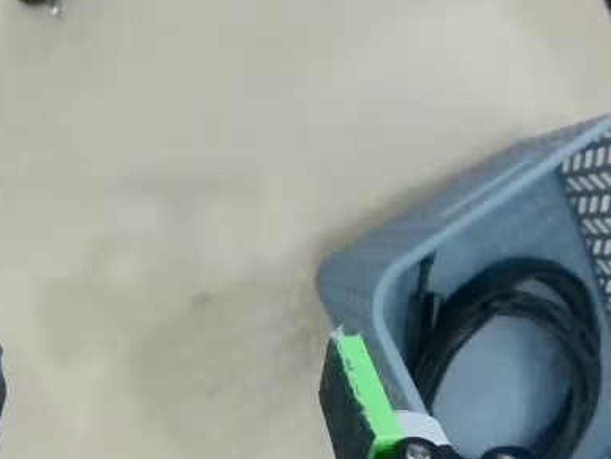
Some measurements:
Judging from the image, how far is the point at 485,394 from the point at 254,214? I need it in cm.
21.4 centimetres

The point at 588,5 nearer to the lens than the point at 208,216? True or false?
false

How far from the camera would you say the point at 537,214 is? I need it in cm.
40.2 centimetres

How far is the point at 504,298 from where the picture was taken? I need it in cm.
36.9 centimetres

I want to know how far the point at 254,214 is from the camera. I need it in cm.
35.3 centimetres

